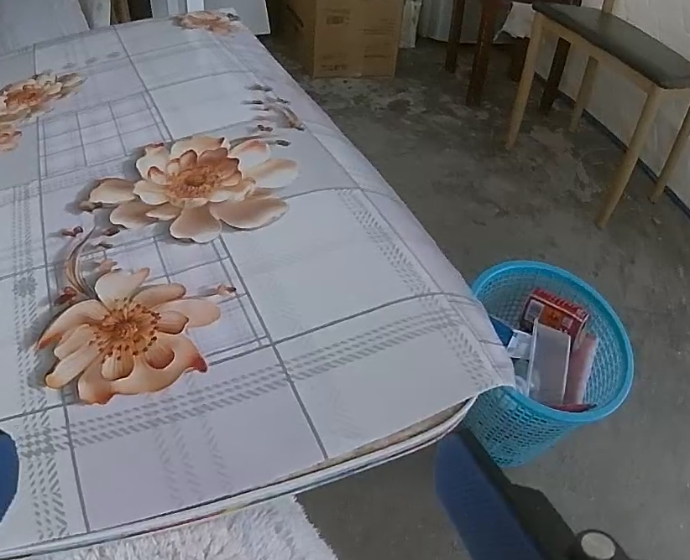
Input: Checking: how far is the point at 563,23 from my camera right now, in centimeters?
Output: 103.3
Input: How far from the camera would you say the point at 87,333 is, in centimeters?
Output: 23.3
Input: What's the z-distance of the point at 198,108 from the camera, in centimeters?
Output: 39.1
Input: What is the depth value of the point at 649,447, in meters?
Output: 0.774
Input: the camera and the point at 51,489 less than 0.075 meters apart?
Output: No
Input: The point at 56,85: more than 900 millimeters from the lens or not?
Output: No
